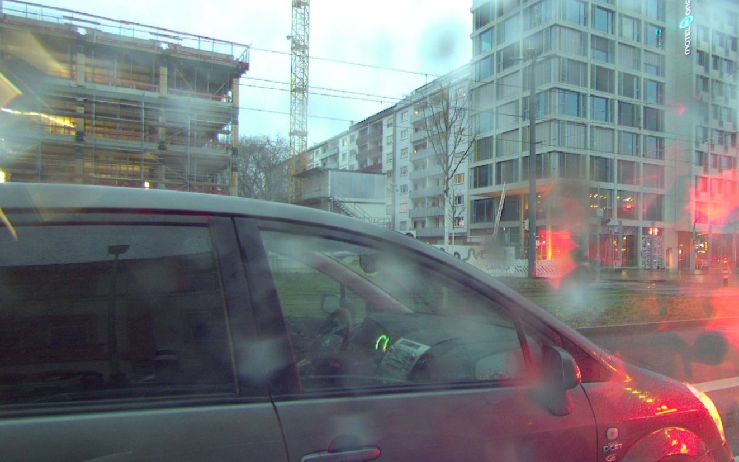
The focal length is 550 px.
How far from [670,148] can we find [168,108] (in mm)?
54003

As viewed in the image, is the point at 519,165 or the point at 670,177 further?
the point at 670,177

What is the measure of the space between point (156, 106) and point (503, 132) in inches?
1407

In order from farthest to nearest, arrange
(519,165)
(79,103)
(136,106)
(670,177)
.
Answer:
(670,177), (519,165), (136,106), (79,103)

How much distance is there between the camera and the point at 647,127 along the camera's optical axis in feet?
199

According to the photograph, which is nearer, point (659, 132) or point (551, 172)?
point (551, 172)

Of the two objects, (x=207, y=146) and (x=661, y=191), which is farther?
(x=661, y=191)

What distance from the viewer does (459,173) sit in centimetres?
7628

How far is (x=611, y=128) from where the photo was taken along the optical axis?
58122 mm

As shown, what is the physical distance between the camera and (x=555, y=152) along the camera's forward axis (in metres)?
54.6

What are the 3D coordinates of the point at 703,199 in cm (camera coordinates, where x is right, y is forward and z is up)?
(3903, 6200, 358)

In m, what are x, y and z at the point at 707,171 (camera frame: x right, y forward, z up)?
(39.88, 62.50, 6.75)

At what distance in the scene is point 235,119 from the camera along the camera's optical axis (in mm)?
45291

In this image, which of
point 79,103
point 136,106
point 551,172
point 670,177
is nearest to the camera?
point 79,103

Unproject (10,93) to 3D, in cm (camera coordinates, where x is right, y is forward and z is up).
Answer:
(-2603, 4213, 962)

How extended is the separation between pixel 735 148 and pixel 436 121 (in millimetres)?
69701

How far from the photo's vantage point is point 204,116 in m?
48.0

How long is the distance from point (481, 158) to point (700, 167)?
25.4 metres

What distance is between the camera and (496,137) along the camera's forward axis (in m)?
62.2

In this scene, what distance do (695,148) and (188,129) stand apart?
182 feet

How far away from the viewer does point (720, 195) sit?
63407mm

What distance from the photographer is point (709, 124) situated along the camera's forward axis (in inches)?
2459

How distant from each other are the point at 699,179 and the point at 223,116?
53.6 metres
